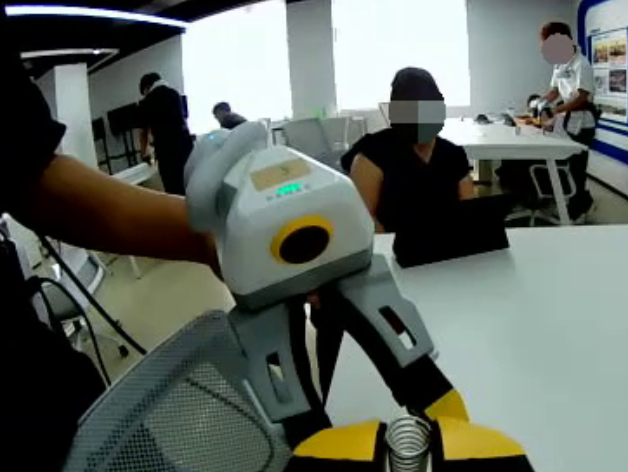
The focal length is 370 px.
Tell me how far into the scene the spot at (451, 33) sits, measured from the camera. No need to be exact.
It's roughly 3.8 m from the lens.
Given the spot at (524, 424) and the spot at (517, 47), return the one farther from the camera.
The farther one is the spot at (517, 47).
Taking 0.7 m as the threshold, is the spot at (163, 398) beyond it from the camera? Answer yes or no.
no
